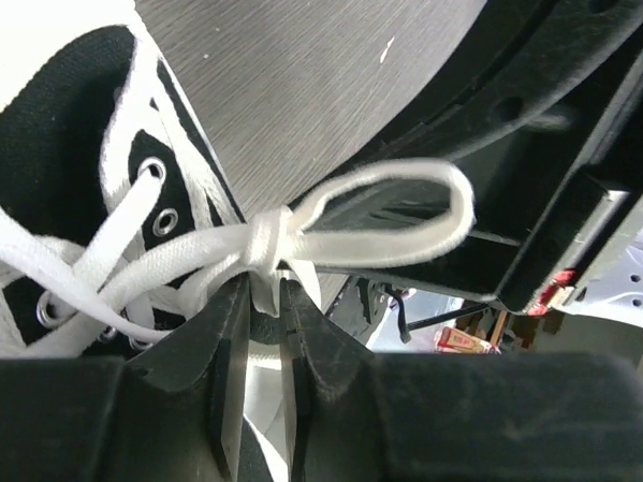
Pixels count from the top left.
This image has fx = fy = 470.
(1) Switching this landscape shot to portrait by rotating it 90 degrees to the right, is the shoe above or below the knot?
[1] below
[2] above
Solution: [2]
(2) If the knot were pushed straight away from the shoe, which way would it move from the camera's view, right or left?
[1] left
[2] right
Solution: [2]
